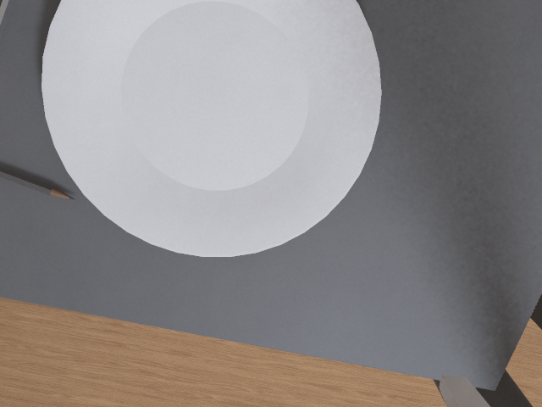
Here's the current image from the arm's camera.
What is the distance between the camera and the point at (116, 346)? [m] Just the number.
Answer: 1.545
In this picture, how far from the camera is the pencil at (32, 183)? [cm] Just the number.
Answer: 41.9
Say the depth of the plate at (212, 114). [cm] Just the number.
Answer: 41.0
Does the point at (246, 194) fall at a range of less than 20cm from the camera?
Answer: Nope.
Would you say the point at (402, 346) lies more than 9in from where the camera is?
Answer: Yep.
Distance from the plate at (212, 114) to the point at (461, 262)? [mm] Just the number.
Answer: 265
